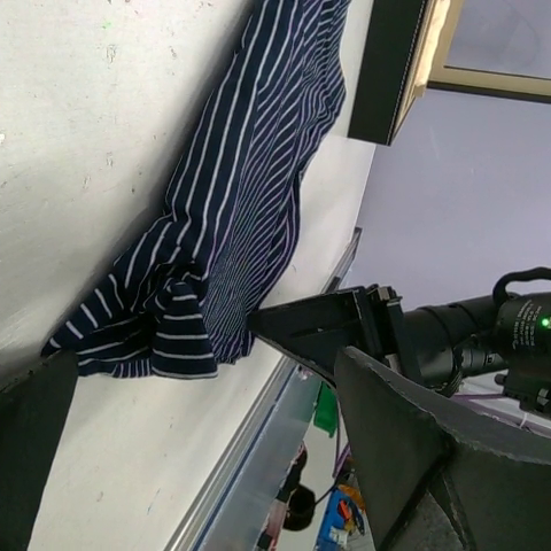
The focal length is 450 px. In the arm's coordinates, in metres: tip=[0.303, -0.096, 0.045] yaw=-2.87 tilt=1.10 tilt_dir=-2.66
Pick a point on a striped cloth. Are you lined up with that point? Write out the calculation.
Striped cloth: at (167, 315)
Where the gripper would land if lowered vertically: (114, 317)
Gap right in the picture ≈ 0.009 m
Gap up in the picture ≈ 0.000 m
Picture right, in the arm's axes = (cos(yaw), sin(yaw)) = (cos(-2.87), sin(-2.87)) = (-0.963, -0.268)
Picture up, in the arm's axes = (-sin(yaw), cos(yaw)) = (0.268, -0.963)
Move = gap right × picture right + gap up × picture up = 0.009 × (-0.963, -0.268) + 0.000 × (0.268, -0.963) = (-0.009, -0.002) m
New position = tip + move = (0.303, -0.096) + (-0.009, -0.002) = (0.294, -0.098) m
Distance to move = √((-0.009)² + (-0.002)²) = 0.009 m
Lined up (within 0.02 m)? 0.009 < 0.02, so yes
